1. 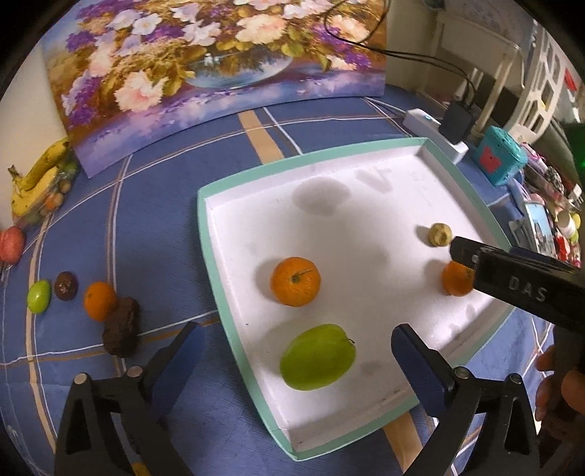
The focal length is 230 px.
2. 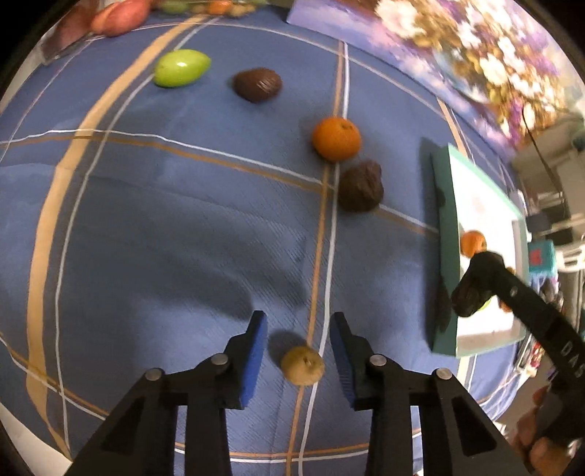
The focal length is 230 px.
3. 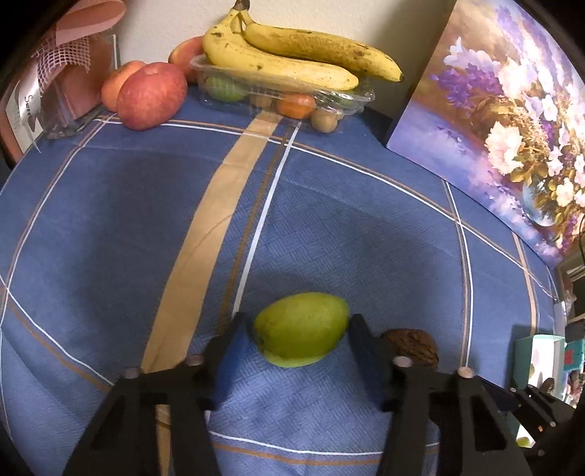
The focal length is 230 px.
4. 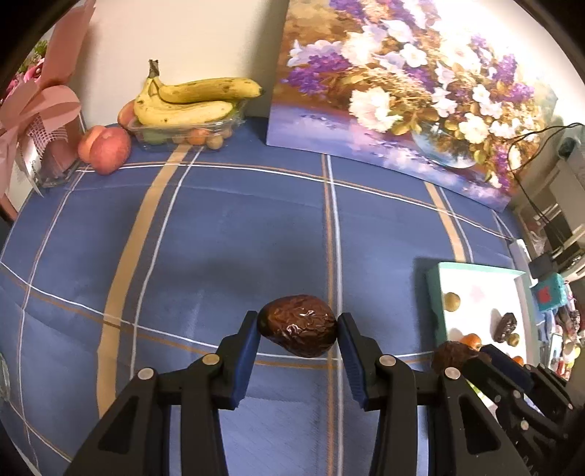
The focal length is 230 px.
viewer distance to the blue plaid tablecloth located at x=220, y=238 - 230mm.
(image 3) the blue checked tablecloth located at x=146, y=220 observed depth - 130mm.
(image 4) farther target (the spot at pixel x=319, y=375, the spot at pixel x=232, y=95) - The spot at pixel x=232, y=95.
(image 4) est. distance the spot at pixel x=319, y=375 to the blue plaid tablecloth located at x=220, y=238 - 171mm.
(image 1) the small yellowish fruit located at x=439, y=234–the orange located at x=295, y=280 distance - 146mm.
